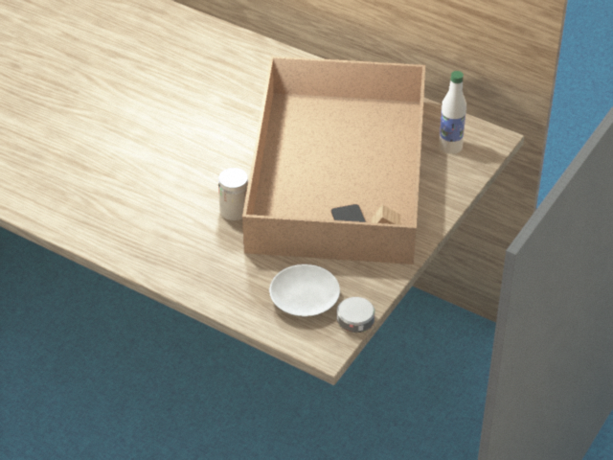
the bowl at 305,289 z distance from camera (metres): 3.47
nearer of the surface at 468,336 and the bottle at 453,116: bottle at 453,116
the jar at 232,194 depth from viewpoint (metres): 3.57
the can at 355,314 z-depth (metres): 3.38
